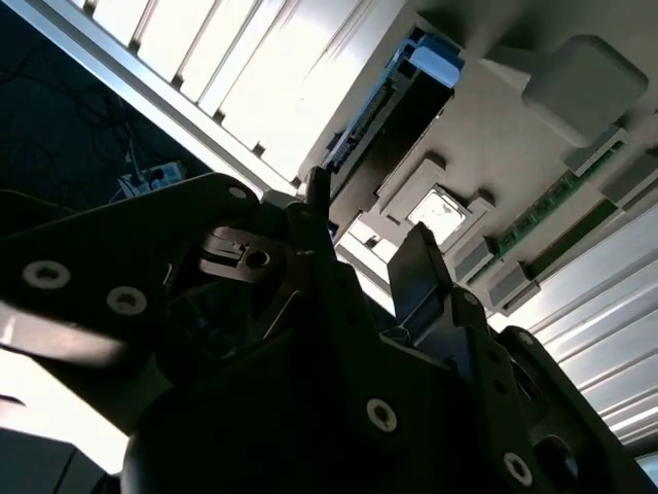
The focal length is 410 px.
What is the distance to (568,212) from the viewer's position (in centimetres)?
29.4

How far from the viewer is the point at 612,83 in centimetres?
13.6

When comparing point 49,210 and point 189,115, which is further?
point 49,210

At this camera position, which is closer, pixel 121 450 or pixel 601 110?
pixel 121 450

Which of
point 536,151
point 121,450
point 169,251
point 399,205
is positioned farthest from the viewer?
point 399,205

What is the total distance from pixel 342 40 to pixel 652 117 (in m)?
0.207

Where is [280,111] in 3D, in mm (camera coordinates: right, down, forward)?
(-36, -102, 310)

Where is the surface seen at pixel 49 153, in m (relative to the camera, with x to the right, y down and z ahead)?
(-0.921, -0.301, 1.332)

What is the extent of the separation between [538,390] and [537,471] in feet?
0.126

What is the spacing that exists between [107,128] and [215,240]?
1.382 meters

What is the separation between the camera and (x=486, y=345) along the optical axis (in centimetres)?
9.5

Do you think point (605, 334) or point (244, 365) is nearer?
point (244, 365)

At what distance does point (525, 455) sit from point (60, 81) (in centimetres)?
151.9

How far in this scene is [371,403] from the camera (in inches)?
2.57

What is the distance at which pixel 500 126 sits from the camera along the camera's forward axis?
0.905ft

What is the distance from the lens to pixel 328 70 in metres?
0.290

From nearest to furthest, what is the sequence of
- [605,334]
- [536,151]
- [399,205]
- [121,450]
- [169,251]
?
[121,450] → [169,251] → [536,151] → [399,205] → [605,334]

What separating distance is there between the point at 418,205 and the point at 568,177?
0.103 metres

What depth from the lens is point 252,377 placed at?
69 millimetres

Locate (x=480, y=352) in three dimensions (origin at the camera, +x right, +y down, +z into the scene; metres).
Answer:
(0.034, 0.024, 0.091)

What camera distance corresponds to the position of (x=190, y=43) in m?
0.299

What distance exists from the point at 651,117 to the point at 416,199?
156 millimetres

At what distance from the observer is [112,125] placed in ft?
4.111
